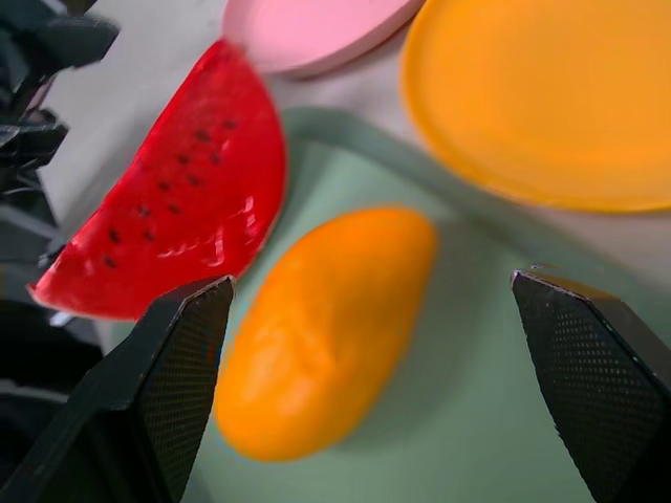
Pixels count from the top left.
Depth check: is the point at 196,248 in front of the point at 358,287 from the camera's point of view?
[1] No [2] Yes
1
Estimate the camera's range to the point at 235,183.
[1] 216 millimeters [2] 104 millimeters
1
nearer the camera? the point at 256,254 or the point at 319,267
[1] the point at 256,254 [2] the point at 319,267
2
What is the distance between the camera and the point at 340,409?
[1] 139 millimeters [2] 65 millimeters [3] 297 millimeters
1
